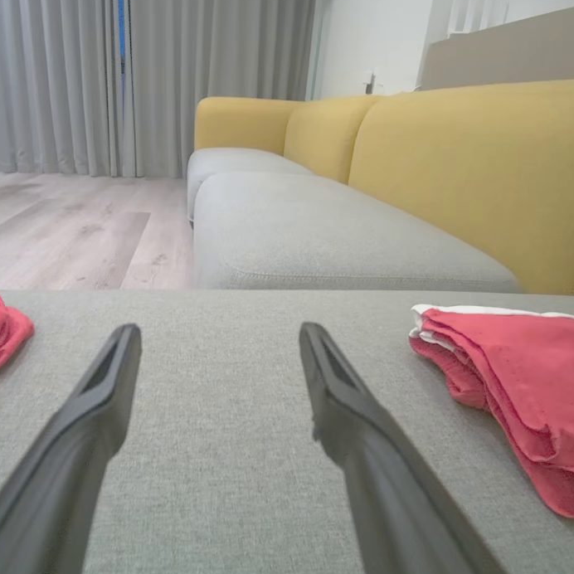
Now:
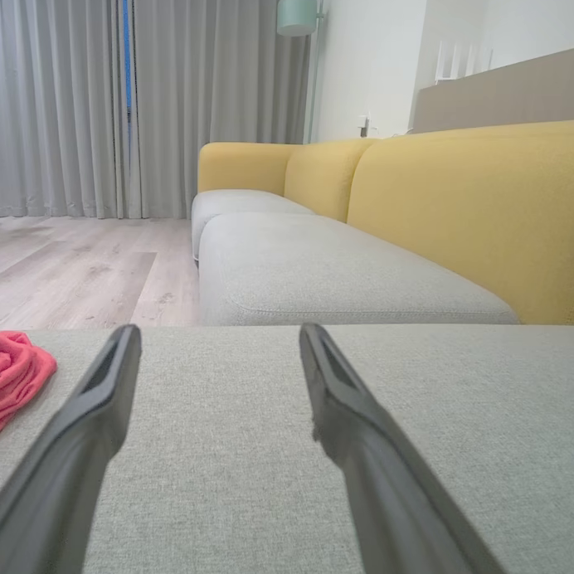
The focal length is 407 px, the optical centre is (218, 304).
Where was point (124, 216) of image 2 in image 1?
[118, 174]
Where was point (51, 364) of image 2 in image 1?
[27, 327]
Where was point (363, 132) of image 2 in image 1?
[369, 89]
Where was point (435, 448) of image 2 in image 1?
[440, 425]
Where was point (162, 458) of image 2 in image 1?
[143, 432]
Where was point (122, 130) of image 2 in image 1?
[115, 82]
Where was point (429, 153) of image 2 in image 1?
[438, 111]
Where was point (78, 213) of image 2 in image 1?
[70, 170]
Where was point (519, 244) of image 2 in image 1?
[528, 209]
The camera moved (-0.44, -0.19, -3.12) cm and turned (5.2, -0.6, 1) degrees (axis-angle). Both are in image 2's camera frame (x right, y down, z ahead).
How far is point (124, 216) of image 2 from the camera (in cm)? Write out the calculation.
In image 1: (118, 174)
Lens distortion: small
Corrected for the turn = (118, 174) rotated by (-5.2, 0.6, -1) degrees = (123, 216)
Parallax in x = 123 - 124 = -1 px, too small to triangulate
Depth ≈ 372.1 cm
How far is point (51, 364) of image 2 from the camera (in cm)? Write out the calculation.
In image 1: (27, 327)
Lens distortion: small
Corrected for the turn = (27, 327) rotated by (-5.2, 0.6, -1) degrees = (31, 367)
Parallax in x = 31 - 51 = -20 px
Pixels from centre = 31 - 218 = -187 px
Depth = (focal length · move right - pixels from centre · move ahead) / parallax = (407 · (-0.44) - (-187) · (-3.12)) / (-20) = (-179.08 - 583.44) / (-20) = -762.52 / (-20) = 38.1 cm
